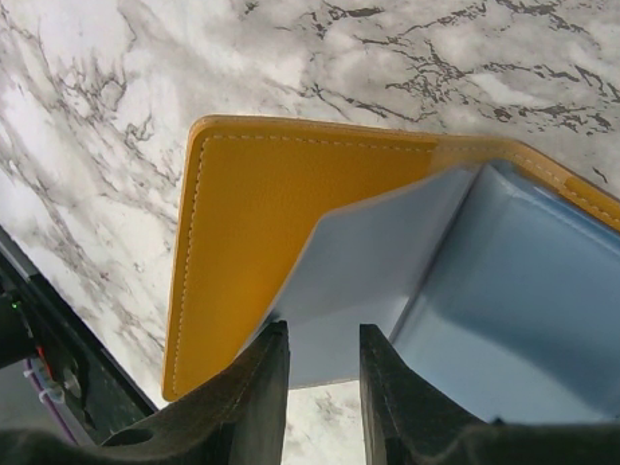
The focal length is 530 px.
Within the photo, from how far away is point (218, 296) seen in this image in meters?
0.142

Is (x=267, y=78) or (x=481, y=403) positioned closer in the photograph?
(x=481, y=403)

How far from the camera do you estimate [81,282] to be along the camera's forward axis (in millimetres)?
406

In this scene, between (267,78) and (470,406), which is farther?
(267,78)

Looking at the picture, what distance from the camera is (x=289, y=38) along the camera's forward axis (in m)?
0.187

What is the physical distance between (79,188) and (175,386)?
0.761ft

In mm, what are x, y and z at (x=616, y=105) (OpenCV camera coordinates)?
(72, -30, 121)

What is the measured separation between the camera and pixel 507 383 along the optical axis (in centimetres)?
15.1

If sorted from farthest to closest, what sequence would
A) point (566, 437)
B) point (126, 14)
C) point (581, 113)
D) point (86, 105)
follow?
point (86, 105)
point (126, 14)
point (581, 113)
point (566, 437)

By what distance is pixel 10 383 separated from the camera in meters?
0.705

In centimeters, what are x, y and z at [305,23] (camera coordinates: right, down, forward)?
(-0.1, -6.9, 18.0)

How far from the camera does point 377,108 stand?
0.169 m

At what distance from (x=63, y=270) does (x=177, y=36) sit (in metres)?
0.263

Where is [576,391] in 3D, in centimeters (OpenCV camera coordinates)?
(7.2, 4.3, 13.4)

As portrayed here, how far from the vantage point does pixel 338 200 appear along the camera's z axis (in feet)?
0.423

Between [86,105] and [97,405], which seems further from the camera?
[97,405]

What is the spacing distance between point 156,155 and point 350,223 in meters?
0.172

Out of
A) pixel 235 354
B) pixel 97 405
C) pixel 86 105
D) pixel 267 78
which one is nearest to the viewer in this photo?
pixel 235 354

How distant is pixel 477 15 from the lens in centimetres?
13.9

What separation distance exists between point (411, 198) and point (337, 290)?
0.112ft

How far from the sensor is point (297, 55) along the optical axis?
0.613 ft

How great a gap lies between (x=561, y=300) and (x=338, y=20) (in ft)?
0.356

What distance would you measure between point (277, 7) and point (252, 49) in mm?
20
